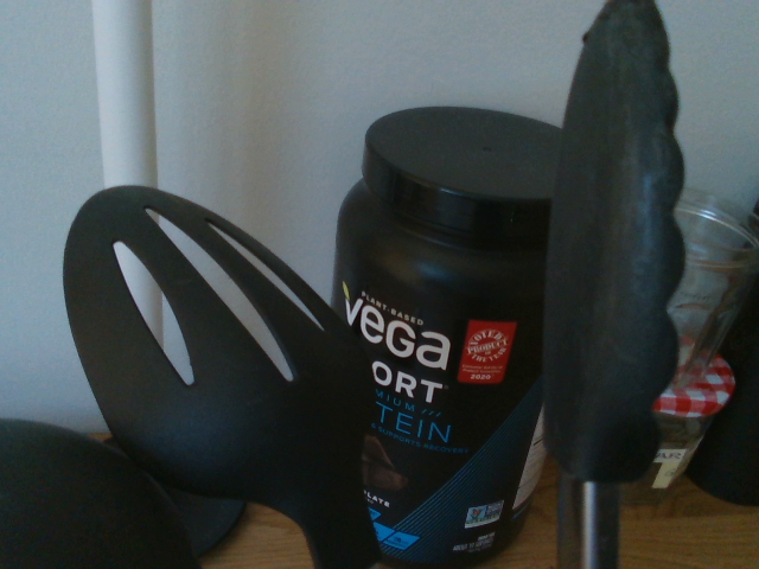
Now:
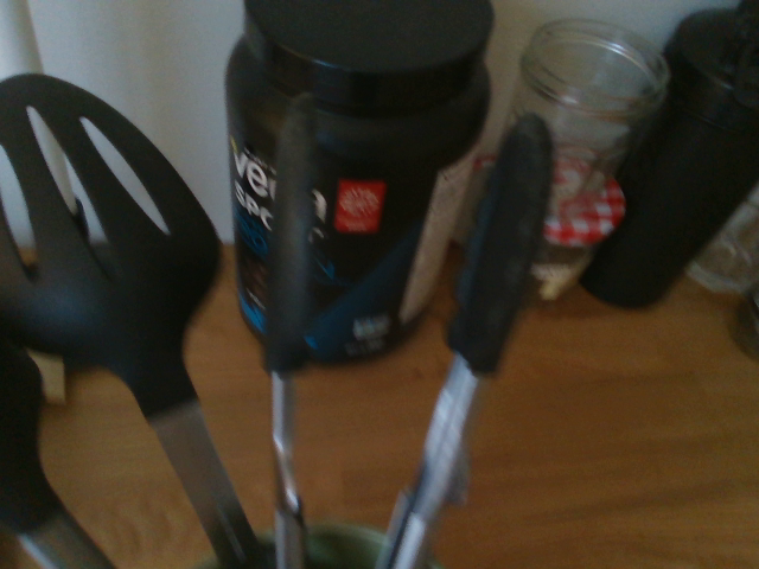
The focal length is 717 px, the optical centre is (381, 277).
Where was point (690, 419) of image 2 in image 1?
out of view
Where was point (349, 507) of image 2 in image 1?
out of view
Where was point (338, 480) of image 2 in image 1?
out of view
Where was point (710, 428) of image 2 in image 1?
out of view
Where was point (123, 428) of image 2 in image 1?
out of view
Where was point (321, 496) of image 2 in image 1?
out of view
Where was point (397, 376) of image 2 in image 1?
out of view
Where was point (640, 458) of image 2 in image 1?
out of view
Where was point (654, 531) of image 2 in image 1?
out of view
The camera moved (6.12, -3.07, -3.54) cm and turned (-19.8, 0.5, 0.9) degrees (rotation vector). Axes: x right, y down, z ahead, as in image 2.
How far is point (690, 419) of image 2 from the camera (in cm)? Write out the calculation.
In image 1: out of view, so can't triangulate
Estimated depth ≈ 51.4 cm
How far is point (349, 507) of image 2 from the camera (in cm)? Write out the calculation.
In image 1: out of view, so can't triangulate
Estimated depth ≈ 44.3 cm
